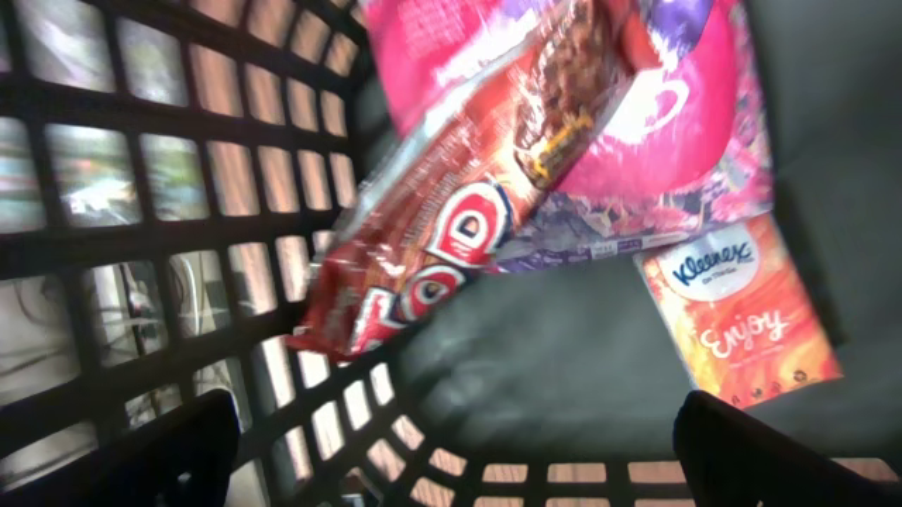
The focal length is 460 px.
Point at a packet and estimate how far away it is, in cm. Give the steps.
Pixel: (722, 279)
Edge pixels: (677, 343), (803, 287)
Apparent size = sqrt((803 - 677)**2 + (343 - 287)**2) = 138 px
Real size ~ 5.1 cm
Distance from the camera = focal length * real size / apparent size = 460 * 5.1 / 138 = 17.0 cm
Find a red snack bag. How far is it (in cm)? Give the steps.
Pixel: (455, 190)
Edge pixels: (412, 133), (519, 224)
Apparent size = sqrt((519 - 412)**2 + (224 - 133)**2) = 140 px
Real size ~ 5.3 cm
Distance from the camera = focal length * real size / apparent size = 460 * 5.3 / 140 = 17.4 cm
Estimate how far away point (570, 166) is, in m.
0.159
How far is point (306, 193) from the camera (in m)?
0.191
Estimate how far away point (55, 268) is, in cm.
10.3
